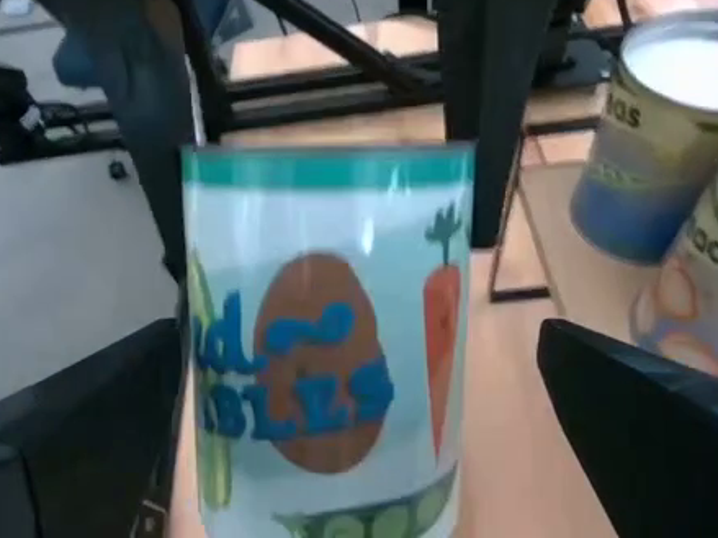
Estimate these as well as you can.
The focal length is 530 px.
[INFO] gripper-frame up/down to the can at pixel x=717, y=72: 48 mm up
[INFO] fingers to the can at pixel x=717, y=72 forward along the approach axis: 119 mm
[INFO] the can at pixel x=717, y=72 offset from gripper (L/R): 144 mm to the right
